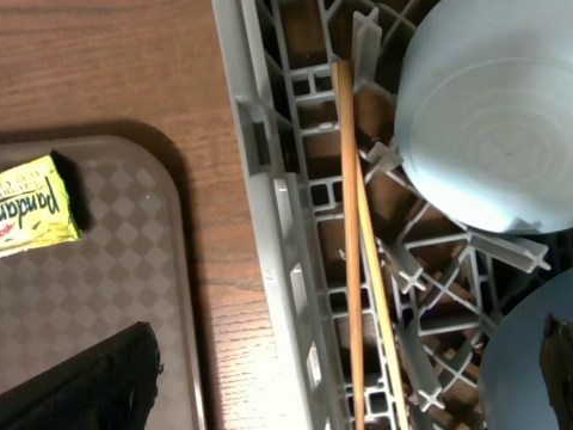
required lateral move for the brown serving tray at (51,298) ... left
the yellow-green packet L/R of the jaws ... left
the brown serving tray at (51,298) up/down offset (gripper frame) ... 8.8cm down
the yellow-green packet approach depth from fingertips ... 15.0cm
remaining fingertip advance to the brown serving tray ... 13.8cm
